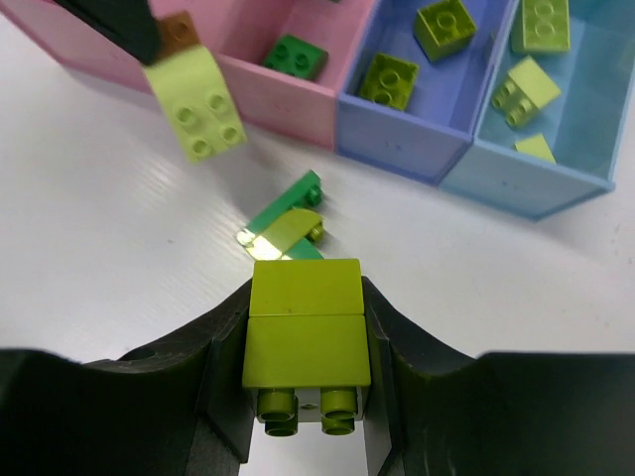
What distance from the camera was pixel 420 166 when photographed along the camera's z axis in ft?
0.829

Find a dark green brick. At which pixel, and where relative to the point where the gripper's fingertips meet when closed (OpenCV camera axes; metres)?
(296,55), offset (-0.015, -0.142, 0.116)

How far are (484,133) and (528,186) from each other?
6.8cm

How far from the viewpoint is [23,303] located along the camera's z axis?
0.258 metres

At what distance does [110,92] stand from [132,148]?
0.050 meters

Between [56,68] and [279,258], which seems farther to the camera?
[56,68]

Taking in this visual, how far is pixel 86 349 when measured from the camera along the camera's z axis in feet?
0.827

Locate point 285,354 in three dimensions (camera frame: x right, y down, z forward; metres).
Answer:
(-0.010, 0.030, 0.096)

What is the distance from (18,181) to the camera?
275mm

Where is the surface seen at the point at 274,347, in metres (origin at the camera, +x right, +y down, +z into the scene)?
(-0.013, 0.028, 0.098)

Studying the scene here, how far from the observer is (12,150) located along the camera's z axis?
28.0cm

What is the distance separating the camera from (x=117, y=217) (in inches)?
10.61

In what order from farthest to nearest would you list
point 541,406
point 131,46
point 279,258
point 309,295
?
1. point 279,258
2. point 131,46
3. point 309,295
4. point 541,406

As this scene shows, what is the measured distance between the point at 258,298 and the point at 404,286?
0.168 m

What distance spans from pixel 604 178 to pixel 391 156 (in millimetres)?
117

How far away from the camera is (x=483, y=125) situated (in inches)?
10.86

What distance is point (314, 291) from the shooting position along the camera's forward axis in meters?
0.108

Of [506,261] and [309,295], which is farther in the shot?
[506,261]
